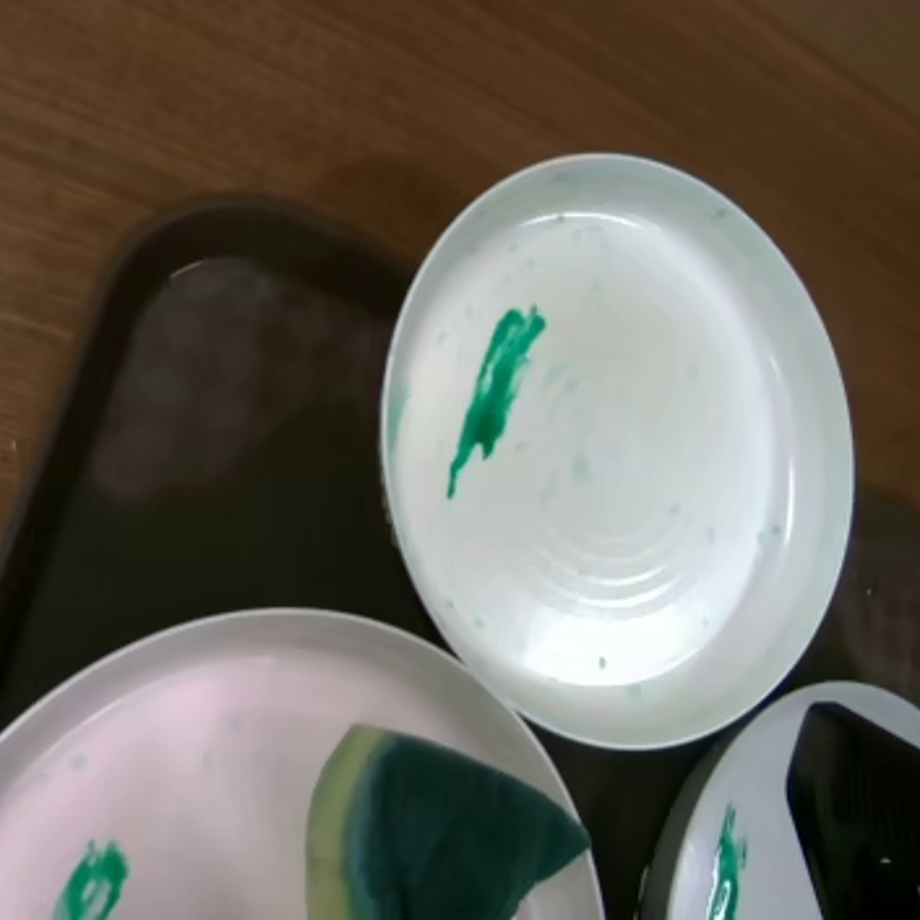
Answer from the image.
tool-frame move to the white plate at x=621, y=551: right 8.5 cm; down 8.4 cm; forward 17.3 cm
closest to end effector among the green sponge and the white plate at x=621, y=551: green sponge
